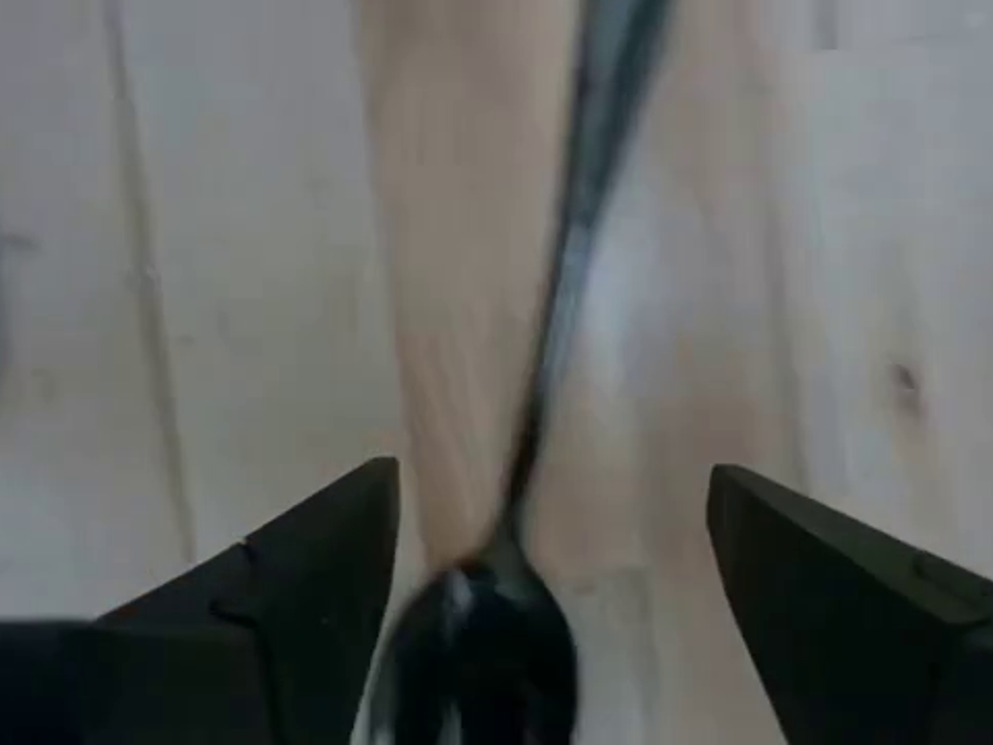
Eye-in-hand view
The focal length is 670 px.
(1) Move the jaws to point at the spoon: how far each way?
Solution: 1.4 centimetres left; 4.2 centimetres down
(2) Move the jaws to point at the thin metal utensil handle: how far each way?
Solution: 1.1 centimetres right; 6.2 centimetres up
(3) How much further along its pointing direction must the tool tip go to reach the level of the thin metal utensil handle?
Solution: 5.0 centimetres
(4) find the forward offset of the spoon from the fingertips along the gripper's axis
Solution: 0.5 centimetres
